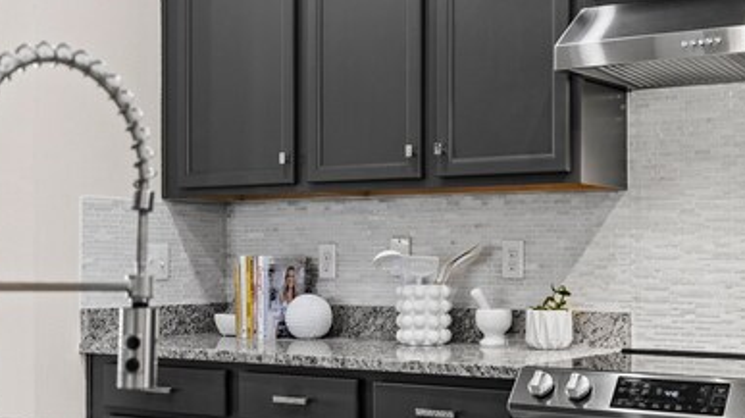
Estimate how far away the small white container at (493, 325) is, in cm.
358.6
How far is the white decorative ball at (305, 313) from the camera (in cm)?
399.8
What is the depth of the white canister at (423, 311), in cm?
368.8
